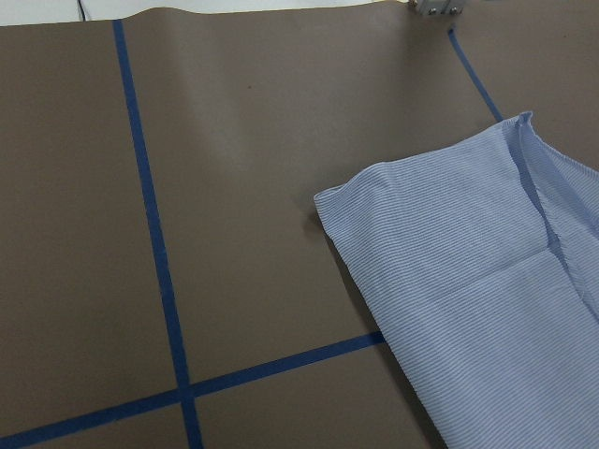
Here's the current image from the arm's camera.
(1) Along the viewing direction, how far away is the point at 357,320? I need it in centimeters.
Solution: 36.5 centimeters
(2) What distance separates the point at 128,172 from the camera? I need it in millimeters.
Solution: 388 millimeters
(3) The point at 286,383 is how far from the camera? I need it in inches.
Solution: 13.1 inches
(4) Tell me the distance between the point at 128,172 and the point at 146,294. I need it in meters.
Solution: 0.115 meters
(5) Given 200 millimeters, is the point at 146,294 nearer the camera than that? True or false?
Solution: false
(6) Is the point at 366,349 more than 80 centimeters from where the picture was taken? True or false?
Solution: false
